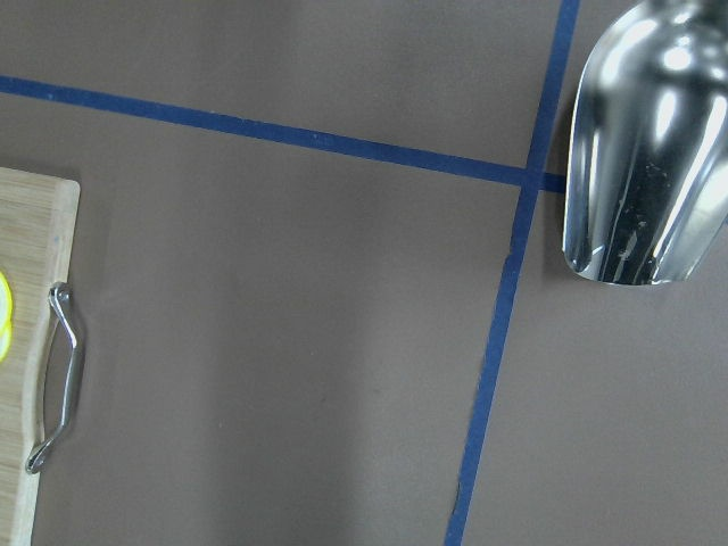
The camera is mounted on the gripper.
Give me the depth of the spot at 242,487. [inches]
12.7 inches.

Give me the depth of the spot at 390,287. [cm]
30.6 centimetres.

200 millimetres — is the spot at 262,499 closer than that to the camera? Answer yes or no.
No.

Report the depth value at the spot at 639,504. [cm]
30.5 centimetres.

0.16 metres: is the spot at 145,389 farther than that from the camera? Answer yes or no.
Yes.

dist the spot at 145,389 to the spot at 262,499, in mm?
99 millimetres.

